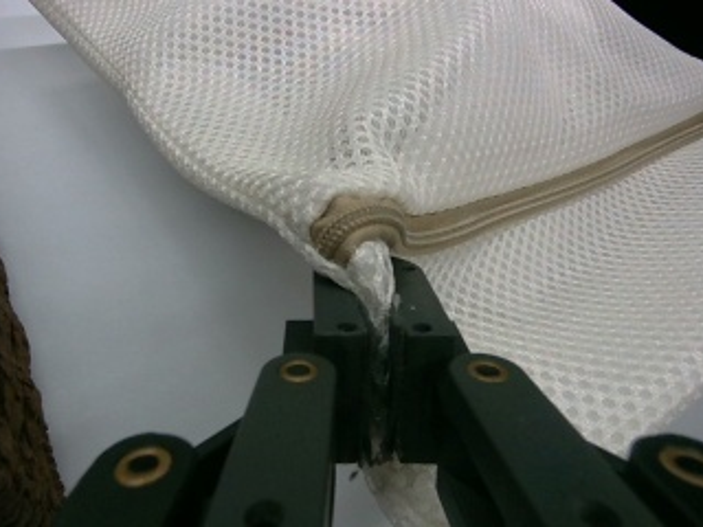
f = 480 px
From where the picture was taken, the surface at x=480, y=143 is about 159 mm away.
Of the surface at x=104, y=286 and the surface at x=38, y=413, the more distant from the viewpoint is the surface at x=104, y=286.
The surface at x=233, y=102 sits 158 mm from the camera.
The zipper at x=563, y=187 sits 185 mm from the camera.
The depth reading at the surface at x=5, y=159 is 205 mm.
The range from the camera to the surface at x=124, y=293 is 169 mm.
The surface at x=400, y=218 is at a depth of 112 mm.
